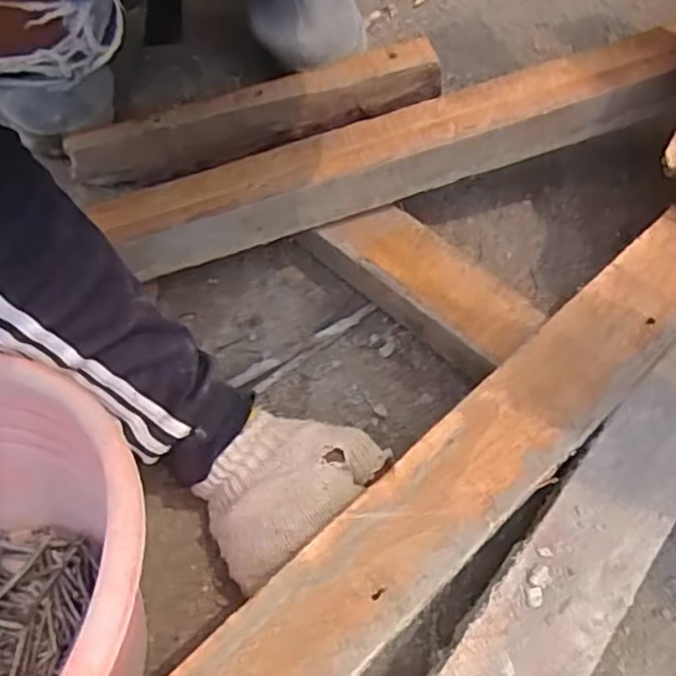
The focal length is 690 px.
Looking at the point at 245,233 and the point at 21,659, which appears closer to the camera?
the point at 21,659

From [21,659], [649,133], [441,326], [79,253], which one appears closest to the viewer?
[79,253]

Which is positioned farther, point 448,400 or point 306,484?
point 448,400

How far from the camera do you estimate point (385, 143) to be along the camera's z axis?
499 mm

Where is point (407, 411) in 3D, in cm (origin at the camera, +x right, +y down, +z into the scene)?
(4.8, 5.1, 47.9)

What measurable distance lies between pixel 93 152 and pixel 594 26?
494 millimetres

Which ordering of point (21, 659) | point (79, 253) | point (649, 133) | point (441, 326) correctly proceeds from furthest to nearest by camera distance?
point (649, 133)
point (441, 326)
point (21, 659)
point (79, 253)

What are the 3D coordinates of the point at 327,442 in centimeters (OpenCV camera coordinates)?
(-0.6, 6.1, 40.7)

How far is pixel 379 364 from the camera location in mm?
502

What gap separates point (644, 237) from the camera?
43.5cm

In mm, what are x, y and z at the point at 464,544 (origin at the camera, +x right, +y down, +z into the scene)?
(63, 102, 342)

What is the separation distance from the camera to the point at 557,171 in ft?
1.91

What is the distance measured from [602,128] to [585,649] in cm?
36.0

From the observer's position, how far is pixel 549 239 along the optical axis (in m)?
0.55

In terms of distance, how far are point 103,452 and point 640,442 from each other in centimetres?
29.6

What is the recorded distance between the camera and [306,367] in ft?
1.66

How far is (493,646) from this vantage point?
0.35 m

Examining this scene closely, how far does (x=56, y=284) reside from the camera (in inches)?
13.32

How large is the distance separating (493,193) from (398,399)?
0.21 metres

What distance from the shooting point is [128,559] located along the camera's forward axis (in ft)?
0.94

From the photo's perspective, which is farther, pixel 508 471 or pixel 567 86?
pixel 567 86

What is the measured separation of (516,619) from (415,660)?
3.20 inches

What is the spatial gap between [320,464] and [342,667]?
0.359 ft
